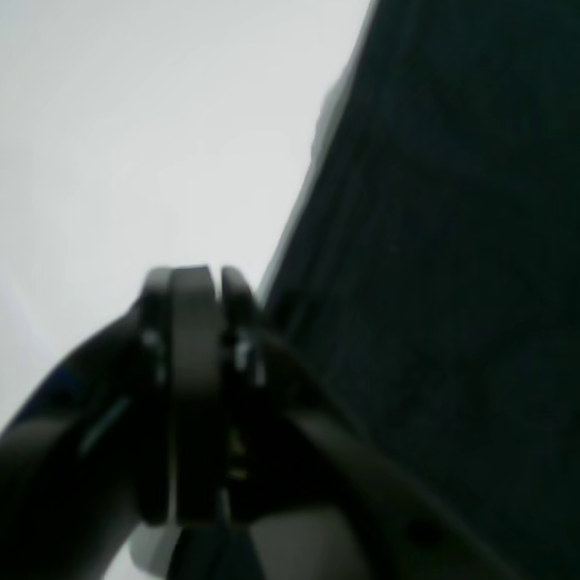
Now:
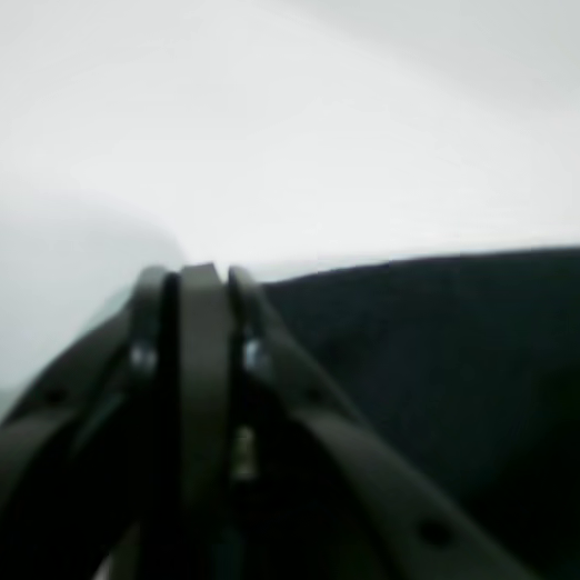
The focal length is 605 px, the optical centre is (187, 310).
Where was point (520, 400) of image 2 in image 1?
[550, 19]
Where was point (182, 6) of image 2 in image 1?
out of view
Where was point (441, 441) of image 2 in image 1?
[516, 24]
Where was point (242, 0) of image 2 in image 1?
out of view
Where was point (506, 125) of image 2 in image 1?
out of view
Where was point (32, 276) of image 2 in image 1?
out of view
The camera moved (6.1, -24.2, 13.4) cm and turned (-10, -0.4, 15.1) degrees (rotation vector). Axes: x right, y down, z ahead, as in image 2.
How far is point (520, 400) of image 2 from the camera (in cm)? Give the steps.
Match in image 1: (550, 19)
Lens distortion: small
Without the rotation = (550, 19) rotated by (10, 0.4, -15.1) degrees = (487, -227)
Parallax in y = -227 - 400 = -627 px
Pixels from centre = -227 - 310 = -537 px
Depth = (focal length · move down - pixels from centre · move ahead) / parallax = (605 · (-24.2) - (-537) · 13.4) / (-627) = (-14641 - (-7195.8)) / (-627) = -7445.2 / (-627) = 11.9 cm
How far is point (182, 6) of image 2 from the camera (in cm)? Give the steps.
Match in image 1: out of view, so can't triangulate
Depth ≈ 13.9 cm
